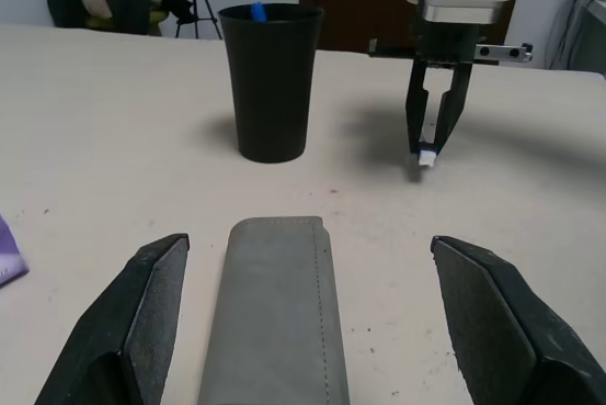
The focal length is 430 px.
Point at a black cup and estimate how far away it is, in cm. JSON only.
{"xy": [272, 54], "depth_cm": 30.4}
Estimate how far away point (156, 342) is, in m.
0.09
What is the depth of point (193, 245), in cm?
27.0
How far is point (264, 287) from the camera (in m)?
0.20
